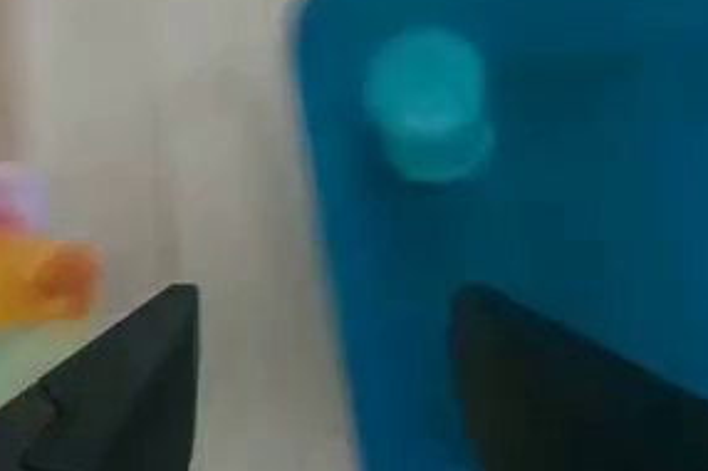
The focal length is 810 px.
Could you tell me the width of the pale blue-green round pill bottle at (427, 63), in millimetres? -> About 22 millimetres.
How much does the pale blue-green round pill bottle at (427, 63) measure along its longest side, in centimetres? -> About 3.4 centimetres.
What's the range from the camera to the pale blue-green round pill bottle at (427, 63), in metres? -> About 0.159 metres.
